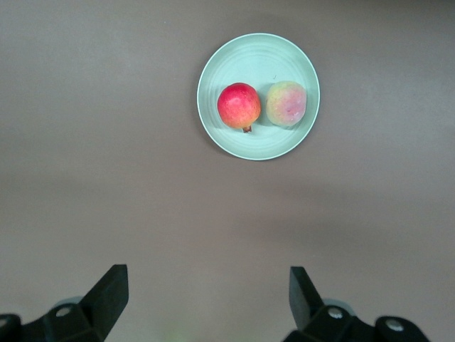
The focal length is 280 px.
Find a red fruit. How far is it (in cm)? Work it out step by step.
Location: (239, 102)
Opposite edges: (229, 126), (249, 85)
Size in pixels = √((249 - 229)² + (126 - 85)²) = 46 px
Actual size ≈ 7.6 cm
Depth = focal length · actual size / size in pixels = 280 · 7.6 / 46 = 46.3 cm
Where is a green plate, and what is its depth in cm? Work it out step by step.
Location: (258, 60)
Opposite edges: (258, 33), (258, 159)
Size in pixels = 159 - 33 = 126 px
Actual size ≈ 22.8 cm
Depth = focal length · actual size / size in pixels = 280 · 22.8 / 126 = 50.7 cm
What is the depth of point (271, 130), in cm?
53.5
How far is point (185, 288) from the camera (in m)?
0.613
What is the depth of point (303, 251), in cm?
59.5
